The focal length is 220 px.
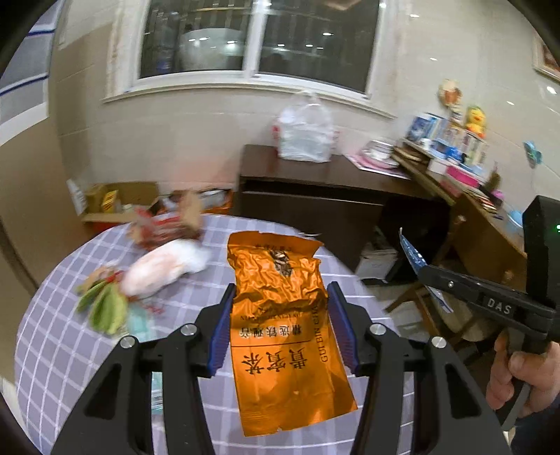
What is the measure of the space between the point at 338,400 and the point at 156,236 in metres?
0.34

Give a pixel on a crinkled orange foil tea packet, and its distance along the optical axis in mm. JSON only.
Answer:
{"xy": [284, 326], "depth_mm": 103}

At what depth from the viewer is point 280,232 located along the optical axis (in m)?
0.37

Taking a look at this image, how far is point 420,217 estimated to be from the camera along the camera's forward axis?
0.95m

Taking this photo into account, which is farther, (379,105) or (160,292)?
(379,105)

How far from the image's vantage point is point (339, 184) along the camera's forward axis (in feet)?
2.46

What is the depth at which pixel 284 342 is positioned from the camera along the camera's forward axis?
0.10m

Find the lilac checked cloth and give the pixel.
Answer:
(56, 336)

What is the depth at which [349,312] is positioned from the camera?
0.09 m

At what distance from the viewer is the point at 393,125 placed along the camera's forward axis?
99.8 centimetres

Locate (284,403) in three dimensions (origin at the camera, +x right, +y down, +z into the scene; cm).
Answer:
(0.1, 8.0, 8.0)

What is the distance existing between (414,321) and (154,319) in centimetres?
132.7

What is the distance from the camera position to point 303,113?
2.427 ft

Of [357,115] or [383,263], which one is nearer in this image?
[357,115]

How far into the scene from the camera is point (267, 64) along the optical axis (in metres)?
0.85

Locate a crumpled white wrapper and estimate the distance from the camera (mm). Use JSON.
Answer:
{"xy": [165, 270], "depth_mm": 234}

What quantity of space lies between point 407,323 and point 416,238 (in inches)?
19.60

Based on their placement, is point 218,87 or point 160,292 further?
point 218,87

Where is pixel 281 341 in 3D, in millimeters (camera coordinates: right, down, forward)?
(0, 54, 99)

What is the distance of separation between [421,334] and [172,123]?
5.847 ft
